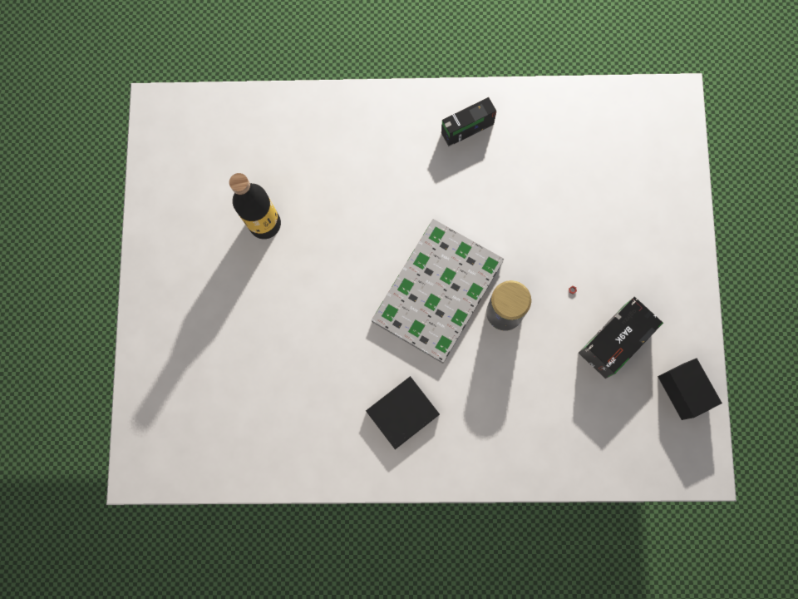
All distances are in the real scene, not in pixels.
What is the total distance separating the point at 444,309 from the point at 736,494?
3.964 ft

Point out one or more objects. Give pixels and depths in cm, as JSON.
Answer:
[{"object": "book", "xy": [437, 290], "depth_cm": 152.3}, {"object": "box", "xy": [468, 121], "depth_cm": 153.8}]

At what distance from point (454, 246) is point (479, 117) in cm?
23.5

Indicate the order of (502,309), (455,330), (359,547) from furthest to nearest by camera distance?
(359,547)
(455,330)
(502,309)

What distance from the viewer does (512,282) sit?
1.420 metres

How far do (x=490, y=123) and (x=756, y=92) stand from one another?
1.268 meters

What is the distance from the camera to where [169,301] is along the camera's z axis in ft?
5.097

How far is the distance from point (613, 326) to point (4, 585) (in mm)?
1770

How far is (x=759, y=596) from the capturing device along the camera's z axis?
221.4 cm

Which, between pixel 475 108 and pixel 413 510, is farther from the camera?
pixel 413 510

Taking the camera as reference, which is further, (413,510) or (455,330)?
(413,510)

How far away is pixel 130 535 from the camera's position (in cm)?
228.4

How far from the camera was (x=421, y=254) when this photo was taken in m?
1.537

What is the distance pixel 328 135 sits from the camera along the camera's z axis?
1.608 meters

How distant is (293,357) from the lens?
5.014 ft

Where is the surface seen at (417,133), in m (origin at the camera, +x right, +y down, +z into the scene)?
(0.035, -0.309, 1.604)

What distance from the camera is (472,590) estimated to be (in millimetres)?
2235

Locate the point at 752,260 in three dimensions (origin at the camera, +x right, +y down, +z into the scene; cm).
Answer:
(98.0, -10.7, 238.5)
